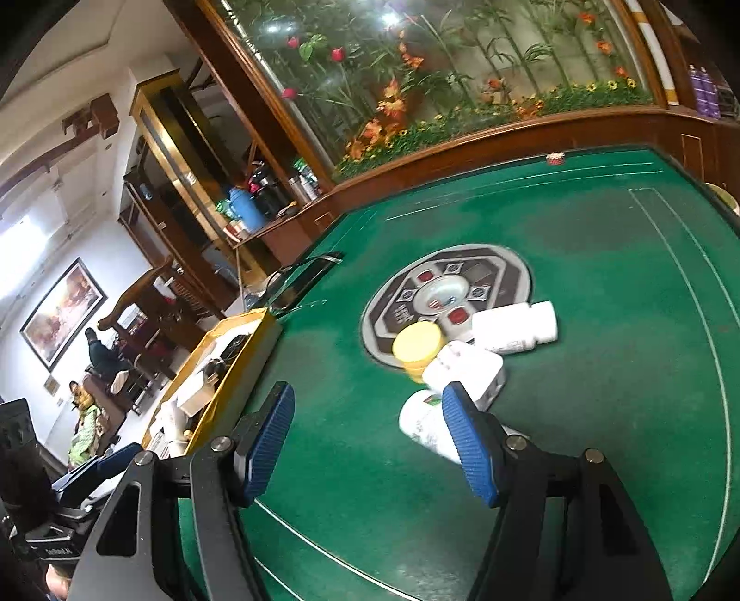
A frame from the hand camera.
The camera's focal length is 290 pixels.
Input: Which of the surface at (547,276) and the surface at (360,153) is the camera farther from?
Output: the surface at (360,153)
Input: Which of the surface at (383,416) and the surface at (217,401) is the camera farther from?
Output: the surface at (217,401)
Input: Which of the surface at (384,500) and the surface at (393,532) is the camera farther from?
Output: the surface at (384,500)
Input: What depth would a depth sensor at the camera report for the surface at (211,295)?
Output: ~3.387 meters
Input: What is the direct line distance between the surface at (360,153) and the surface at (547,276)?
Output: ~1.365 meters
